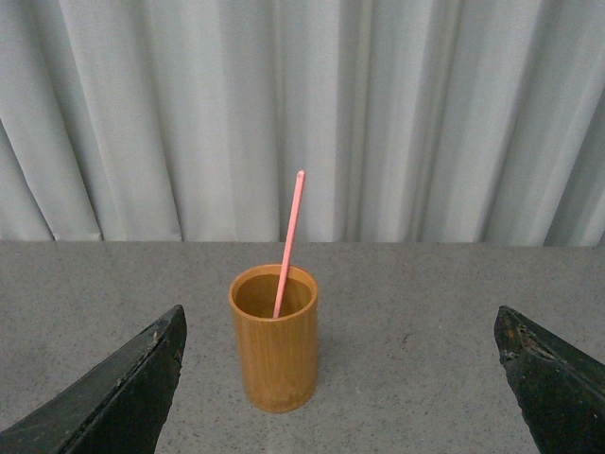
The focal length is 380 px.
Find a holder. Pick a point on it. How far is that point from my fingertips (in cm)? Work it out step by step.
Where the fingertips would meet: pixel (332, 316), depth ~ 10.0 cm
Holder: pixel (276, 338), depth ~ 32.4 cm
Ahead = object depth - fingertip depth = 32.4 - 10.0 = 22.4 cm
Right of the fingertips ~ -3.0 cm
Down from the fingertips ~ 6.9 cm
Straight-line distance = sqrt(ahead**2 + right**2 + down**2) = sqrt(22.4**2 + (-3.0)**2 + 6.9**2) = 23.6 cm
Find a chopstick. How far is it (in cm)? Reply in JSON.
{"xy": [288, 242], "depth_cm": 36.9}
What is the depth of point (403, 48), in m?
0.531
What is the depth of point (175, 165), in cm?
61.4
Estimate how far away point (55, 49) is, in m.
0.528
